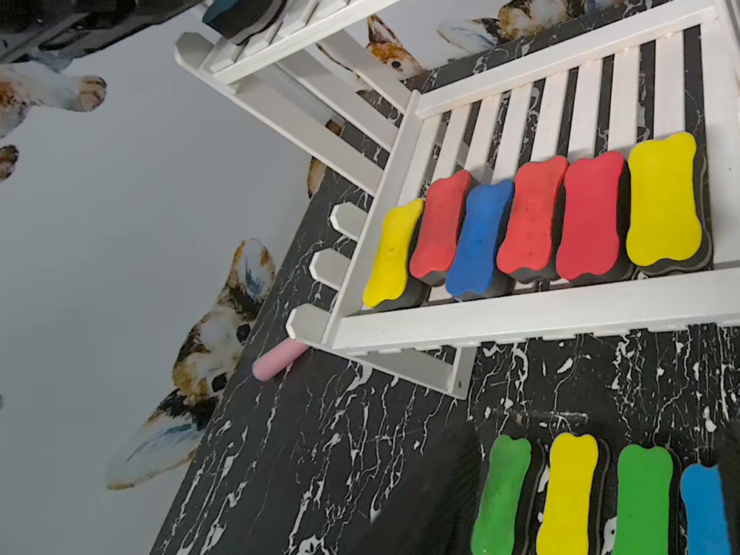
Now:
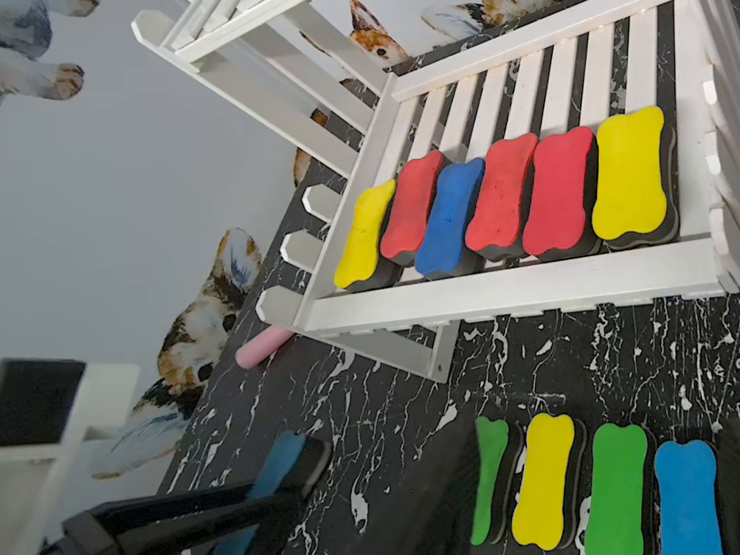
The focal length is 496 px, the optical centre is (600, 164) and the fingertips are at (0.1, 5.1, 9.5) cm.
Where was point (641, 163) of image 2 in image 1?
[674, 190]
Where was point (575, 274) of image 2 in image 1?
[609, 299]
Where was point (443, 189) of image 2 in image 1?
[472, 210]
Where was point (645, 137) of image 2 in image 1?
[678, 164]
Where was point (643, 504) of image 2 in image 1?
[669, 527]
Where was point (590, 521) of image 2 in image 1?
[615, 543]
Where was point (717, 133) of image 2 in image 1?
out of view
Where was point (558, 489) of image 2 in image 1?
[582, 510]
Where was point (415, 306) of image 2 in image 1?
[445, 327]
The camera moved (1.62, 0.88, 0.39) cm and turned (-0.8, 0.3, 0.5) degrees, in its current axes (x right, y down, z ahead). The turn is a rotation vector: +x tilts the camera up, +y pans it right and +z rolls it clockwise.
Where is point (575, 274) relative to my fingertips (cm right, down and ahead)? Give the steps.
Match in image 1: (609, 299)
Lens distortion: small
With the camera's turn undone = (609, 299) rotated by (0.8, -0.3, -0.5) degrees = (608, 292)
Shift in x = 608 - 575 = 33 px
Pixels from centre = 608 - 600 = 8 px
Depth = (focal length * move right - pixels from centre * move ahead) / shift = (496 * 1.62 - 8 * 0.39) / 33 = (803.52 - 3.12) / 33 = 800.4 / 33 = 24.3 cm
Right of the camera ≈ -1.2 cm
Down from the camera ≈ 5.0 cm
From the fingertips = (right, down, depth) - fingertips = (-1.2, 5.0, 24.3) - (0.1, 5.1, 9.5) = (-1.3, -0.1, 14.8) cm
Between the fingers? no
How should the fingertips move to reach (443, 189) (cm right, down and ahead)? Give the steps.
Match in image 1: (472, 210)
Lens distortion: small
With the camera's turn undone = (472, 210) rotated by (0.8, -0.3, -0.5) degrees = (470, 204)
Shift in x = 470 - 443 = 27 px
Pixels from centre = 470 - 600 = -130 px
Depth = (focal length * move right - pixels from centre * move ahead) / shift = (496 * 1.62 - (-130) * 0.39) / 27 = (803.52 - (-50.7)) / 27 = 854.22 / 27 = 31.6 cm
Right of the camera = (x - centre x) * depth / focal length = (443 - 600) * 31.6 / 496 = -10.0 cm
Down from the camera = (y - centre y) * depth / focal length = (189 - 164) * 31.6 / 496 = 1.6 cm
From the fingertips = (right, down, depth) - fingertips = (-10.0, 1.6, 31.6) - (0.1, 5.1, 9.5) = (-10.1, -3.5, 22.1) cm
Between the fingers? no
